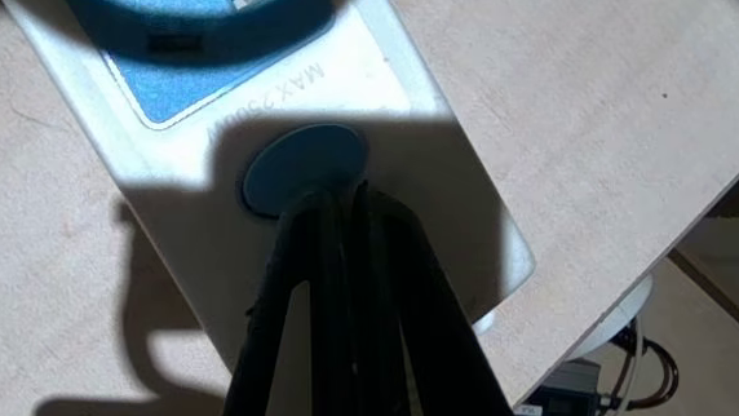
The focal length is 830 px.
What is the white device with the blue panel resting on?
The white device is on a pale wooden tabletop.
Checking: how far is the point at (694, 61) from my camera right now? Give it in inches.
8.5 inches.
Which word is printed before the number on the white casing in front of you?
MAX
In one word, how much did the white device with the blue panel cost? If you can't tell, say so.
Unknown
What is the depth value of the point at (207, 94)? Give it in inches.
4.9 inches.
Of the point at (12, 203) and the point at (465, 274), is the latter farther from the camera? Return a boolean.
False
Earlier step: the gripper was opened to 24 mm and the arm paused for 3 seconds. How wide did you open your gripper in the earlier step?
I opened my gripper to 24 mm.
